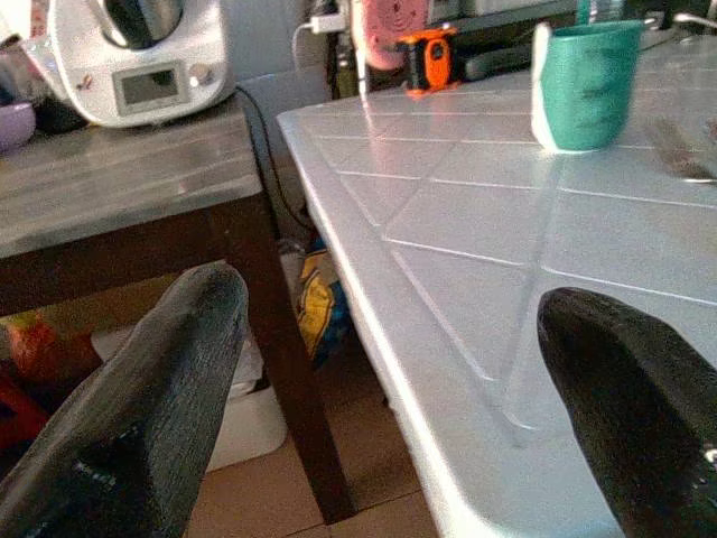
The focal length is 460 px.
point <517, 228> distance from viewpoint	289 millimeters
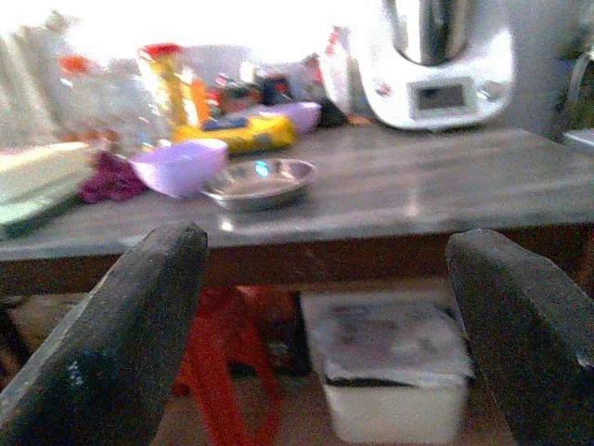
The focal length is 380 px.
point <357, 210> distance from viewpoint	437 millimeters
